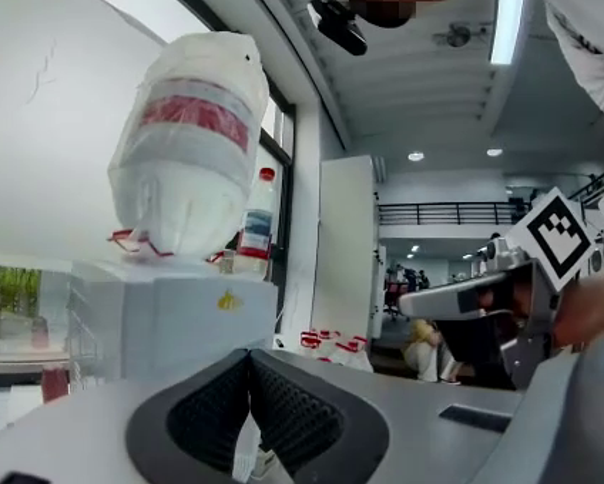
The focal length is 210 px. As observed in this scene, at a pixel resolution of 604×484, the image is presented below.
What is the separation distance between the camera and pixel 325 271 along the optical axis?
166.2 centimetres

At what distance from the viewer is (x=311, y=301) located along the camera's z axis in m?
1.637

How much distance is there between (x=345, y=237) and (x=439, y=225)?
567.1 centimetres

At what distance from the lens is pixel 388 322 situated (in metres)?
3.355

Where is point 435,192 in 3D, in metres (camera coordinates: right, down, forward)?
(3.641, -1.303, 5.650)

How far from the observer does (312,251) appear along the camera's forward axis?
5.621 feet

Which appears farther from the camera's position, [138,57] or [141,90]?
[138,57]

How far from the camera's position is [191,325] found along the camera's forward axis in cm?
21.1

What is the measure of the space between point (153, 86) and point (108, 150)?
1.830ft

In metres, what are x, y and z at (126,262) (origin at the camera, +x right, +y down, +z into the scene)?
(-0.246, 0.029, 0.238)

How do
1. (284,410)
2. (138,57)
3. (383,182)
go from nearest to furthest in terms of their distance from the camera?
(284,410) < (138,57) < (383,182)

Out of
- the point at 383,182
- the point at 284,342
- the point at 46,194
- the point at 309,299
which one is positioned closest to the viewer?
the point at 46,194

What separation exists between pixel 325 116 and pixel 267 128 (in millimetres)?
791

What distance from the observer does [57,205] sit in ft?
1.339

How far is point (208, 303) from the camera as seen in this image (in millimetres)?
237

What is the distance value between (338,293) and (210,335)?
4.684 feet

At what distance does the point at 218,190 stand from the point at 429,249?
6.988 metres

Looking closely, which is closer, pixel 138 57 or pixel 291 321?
pixel 138 57

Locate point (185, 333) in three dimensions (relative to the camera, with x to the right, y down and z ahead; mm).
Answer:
(-125, 104, 204)

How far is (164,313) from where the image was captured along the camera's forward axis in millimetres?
180

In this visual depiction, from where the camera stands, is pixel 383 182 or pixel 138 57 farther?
pixel 383 182

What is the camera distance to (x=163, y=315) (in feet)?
0.586

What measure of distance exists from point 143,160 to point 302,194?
1647mm
